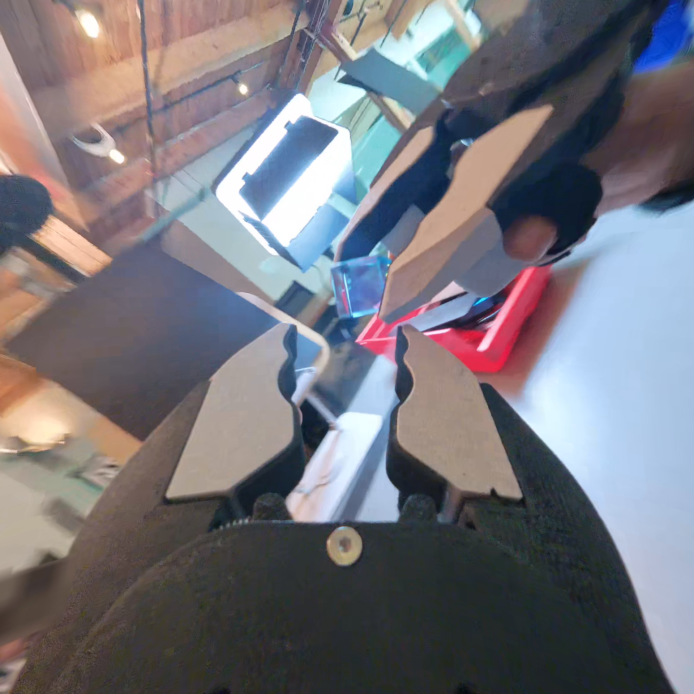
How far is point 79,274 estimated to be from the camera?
111.8cm

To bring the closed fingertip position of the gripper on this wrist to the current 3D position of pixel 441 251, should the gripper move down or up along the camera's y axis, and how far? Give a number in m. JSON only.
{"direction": "up", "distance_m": 0.026}

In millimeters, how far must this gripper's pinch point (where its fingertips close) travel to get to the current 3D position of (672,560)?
253

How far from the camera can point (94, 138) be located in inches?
110.78

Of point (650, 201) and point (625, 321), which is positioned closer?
point (650, 201)

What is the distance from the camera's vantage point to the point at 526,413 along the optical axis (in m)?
0.33

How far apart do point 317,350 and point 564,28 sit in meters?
0.47

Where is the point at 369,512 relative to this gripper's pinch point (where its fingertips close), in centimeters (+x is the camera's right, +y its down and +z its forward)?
(3.2, 24.1, 26.3)

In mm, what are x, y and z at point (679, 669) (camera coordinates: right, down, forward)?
(179, 174, 157)

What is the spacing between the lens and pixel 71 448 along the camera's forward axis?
4.35 metres

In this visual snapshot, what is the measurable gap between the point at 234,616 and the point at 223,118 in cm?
600.6

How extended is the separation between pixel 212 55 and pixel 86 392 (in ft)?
14.42

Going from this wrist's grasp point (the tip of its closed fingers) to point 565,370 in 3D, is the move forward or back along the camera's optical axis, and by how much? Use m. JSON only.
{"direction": "forward", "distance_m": 0.180}

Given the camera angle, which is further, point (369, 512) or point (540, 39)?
point (369, 512)

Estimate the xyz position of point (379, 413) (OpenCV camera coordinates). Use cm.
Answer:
(6.2, 12.8, 56.2)

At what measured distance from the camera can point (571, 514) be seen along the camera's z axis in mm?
58

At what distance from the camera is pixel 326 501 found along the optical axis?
0.49 meters

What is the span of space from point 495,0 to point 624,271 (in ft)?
7.44

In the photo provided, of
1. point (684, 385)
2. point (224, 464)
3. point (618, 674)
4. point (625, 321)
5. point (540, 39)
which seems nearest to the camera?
point (618, 674)

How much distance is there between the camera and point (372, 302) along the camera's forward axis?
5.20 inches

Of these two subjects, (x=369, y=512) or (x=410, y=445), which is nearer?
(x=410, y=445)

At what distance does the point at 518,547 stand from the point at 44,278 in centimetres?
468.0

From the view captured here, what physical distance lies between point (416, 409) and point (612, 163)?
5.49 inches

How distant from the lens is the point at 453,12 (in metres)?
4.78

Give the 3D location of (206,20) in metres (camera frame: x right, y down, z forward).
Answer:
(-1.515, -3.510, 3.133)

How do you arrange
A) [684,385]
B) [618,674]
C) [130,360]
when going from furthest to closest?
[130,360] → [684,385] → [618,674]

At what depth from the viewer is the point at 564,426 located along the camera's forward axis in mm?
286
